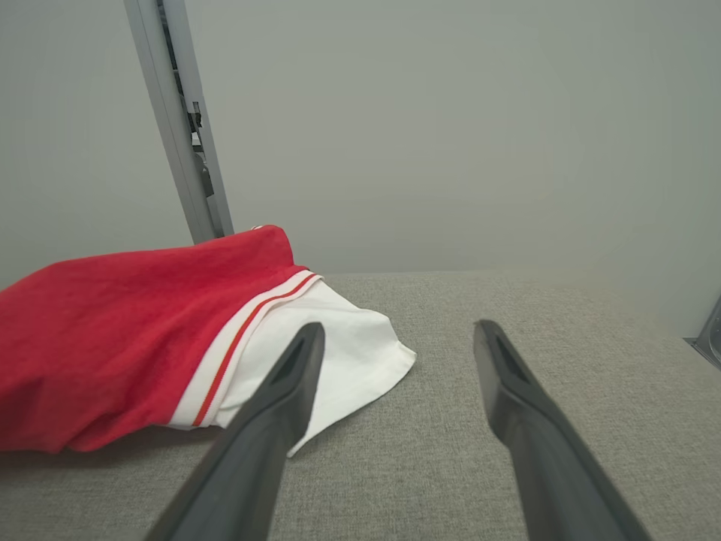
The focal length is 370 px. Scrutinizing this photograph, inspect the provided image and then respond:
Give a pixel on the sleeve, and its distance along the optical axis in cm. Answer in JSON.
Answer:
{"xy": [350, 354], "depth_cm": 24.0}

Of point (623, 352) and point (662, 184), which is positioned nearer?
point (623, 352)

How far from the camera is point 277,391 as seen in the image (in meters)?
0.078

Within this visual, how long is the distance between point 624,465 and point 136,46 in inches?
27.68

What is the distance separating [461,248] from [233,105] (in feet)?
1.391

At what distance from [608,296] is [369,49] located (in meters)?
0.444

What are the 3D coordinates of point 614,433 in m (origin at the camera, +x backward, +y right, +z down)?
(-0.196, 0.149, 0.096)

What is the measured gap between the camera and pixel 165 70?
558 mm

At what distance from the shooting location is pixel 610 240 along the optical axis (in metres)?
0.634

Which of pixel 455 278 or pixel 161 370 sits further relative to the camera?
pixel 455 278

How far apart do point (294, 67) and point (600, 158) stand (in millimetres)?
489

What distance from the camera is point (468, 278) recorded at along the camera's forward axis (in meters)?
0.386

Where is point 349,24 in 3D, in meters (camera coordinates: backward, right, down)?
(-0.521, -0.014, -0.330)

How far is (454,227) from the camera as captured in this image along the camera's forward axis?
2.101 feet

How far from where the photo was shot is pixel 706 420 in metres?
0.201

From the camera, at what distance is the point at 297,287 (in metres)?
0.279

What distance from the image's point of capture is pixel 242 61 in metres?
0.549

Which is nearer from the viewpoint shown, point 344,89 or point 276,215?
point 344,89
